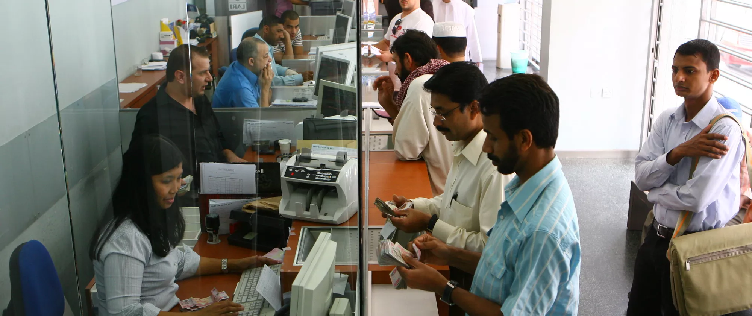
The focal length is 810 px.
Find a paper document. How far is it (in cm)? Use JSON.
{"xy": [228, 178], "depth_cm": 345.2}
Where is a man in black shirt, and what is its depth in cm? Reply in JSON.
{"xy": [185, 113], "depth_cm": 332.1}
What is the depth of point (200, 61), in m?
3.282
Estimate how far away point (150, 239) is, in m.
3.362
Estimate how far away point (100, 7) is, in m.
3.189
